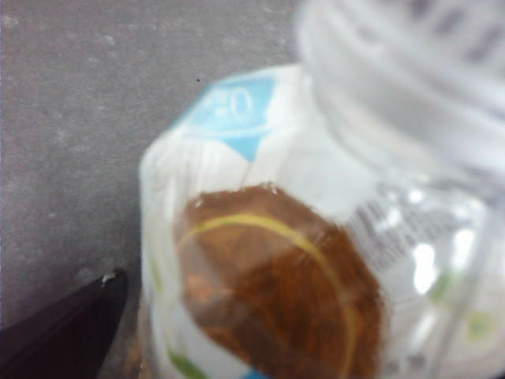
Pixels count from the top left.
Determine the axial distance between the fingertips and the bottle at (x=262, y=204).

12.5 cm

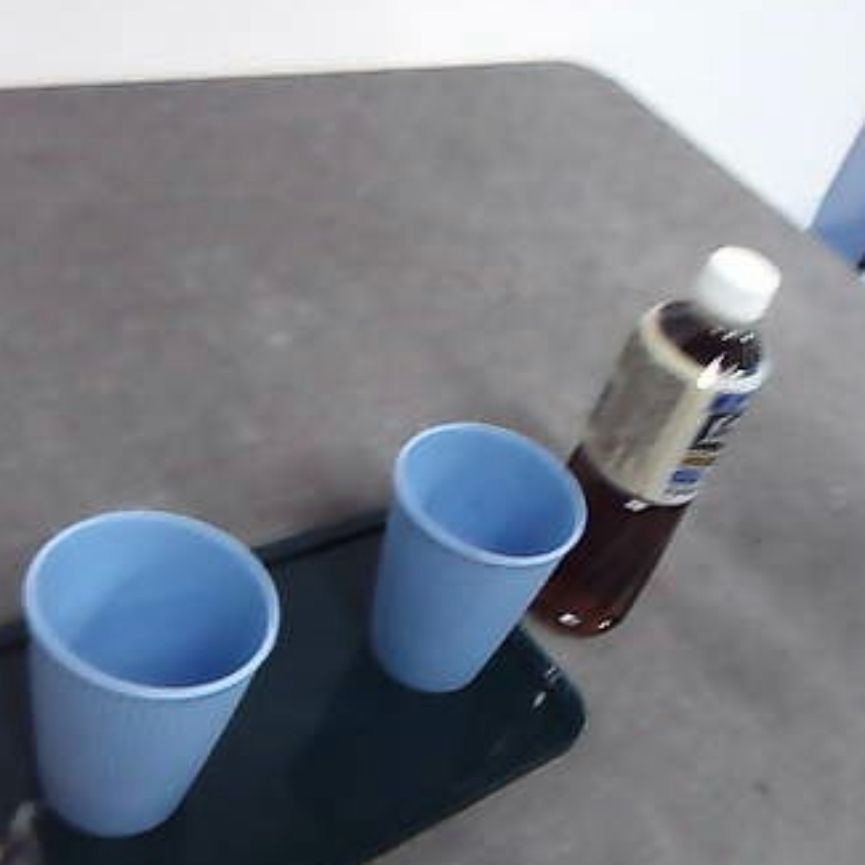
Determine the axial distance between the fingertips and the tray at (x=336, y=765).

36.7 cm

